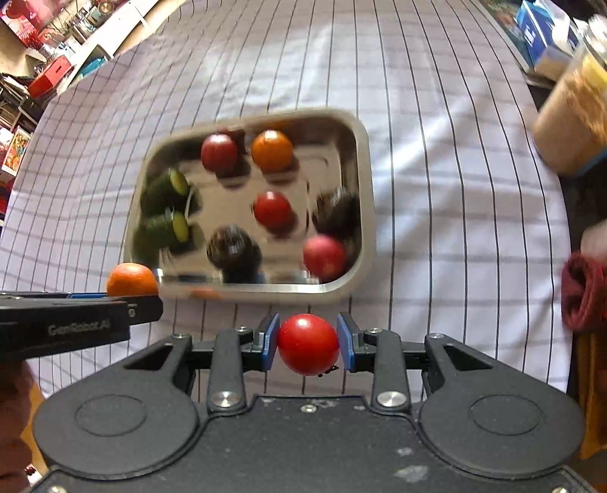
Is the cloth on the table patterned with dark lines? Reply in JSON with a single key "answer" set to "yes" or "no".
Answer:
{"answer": "yes"}
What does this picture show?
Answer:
A black robot gripper holds a round red item in front of a metal tray of assorted produce on a table with a checked cloth.
From where the camera sits, does the tomato seen at column 308, row 344 lie nearer than the spot at column 414, row 189? (Y/N)
Answer:
Y
Can you measure the spot at column 288, row 18 to the tomato seen at column 308, row 344?
Answer:
0.51 meters
Guess how far the spot at column 211, row 294 is from the lens.
Answer:
0.23 meters
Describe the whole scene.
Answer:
A metal tray holding round red and orange produce, dark rounded items and green pieces with pale cut ends sits on a table covered by a pale cloth with dark lines. In the foreground, a black gripper with blue-lined fingers holds a round red item, and another black gripper arm reaches in from the left beside an orange fruit. A jar and a blue and white box stand at the right, and there is clutter in the upper left corner.
